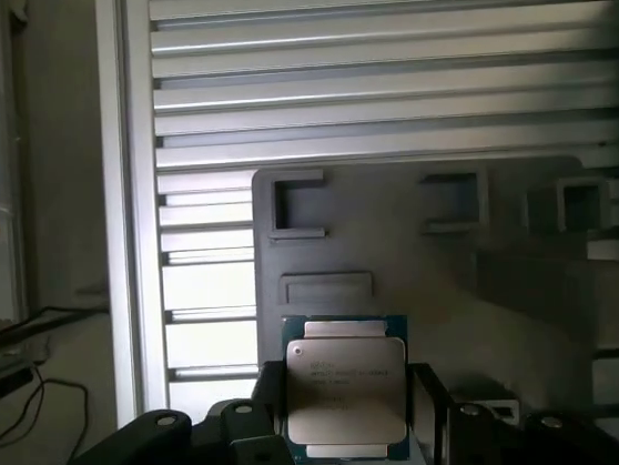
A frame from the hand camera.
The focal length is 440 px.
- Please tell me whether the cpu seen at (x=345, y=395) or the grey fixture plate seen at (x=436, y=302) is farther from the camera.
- The grey fixture plate, by depth.
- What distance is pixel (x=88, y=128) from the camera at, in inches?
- Pixel (x=88, y=128) sits about 44.2 inches away.
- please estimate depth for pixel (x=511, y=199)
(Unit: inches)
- 10.9 inches, roughly.
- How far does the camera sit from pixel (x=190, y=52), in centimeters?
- That's 29.6 centimeters.
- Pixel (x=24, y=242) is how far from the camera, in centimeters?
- It's 112.2 centimeters away.
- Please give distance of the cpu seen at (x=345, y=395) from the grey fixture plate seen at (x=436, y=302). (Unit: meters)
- Somewhere around 0.157 meters.
